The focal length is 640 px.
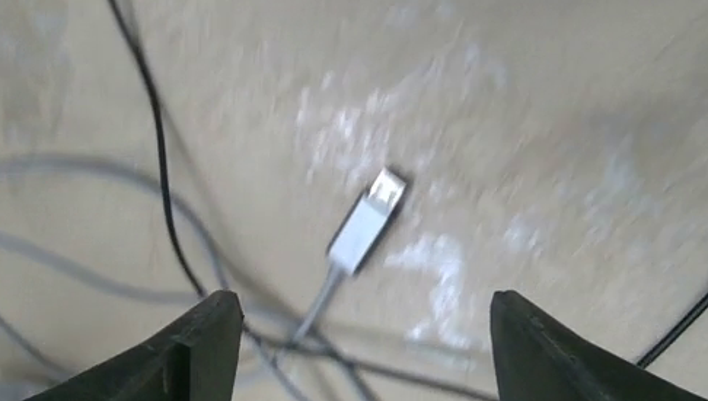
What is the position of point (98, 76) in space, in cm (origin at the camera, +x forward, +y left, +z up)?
(30.4, 12.0, 5.8)

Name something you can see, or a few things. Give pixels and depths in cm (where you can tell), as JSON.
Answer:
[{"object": "silver USB plug", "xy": [366, 222], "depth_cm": 26.1}, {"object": "thin black cable", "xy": [128, 38]}]

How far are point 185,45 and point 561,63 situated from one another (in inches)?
6.21

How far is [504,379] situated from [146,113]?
0.224m

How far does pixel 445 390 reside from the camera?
272 millimetres

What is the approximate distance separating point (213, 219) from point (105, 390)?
0.709ft

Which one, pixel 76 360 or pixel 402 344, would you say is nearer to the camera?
pixel 402 344

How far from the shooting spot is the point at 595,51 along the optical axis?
21.2cm

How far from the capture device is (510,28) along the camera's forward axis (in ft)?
0.727

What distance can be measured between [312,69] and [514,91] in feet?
0.266

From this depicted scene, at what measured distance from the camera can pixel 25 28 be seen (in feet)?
1.032

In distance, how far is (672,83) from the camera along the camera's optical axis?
0.205 meters

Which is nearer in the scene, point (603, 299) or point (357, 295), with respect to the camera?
point (603, 299)

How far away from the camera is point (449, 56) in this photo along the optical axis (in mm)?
233

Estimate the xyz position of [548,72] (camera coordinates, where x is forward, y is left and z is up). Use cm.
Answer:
(22.0, -6.8, 4.4)

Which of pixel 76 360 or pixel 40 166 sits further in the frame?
pixel 76 360

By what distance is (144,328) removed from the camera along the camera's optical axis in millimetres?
339

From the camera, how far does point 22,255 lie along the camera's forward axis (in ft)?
1.193
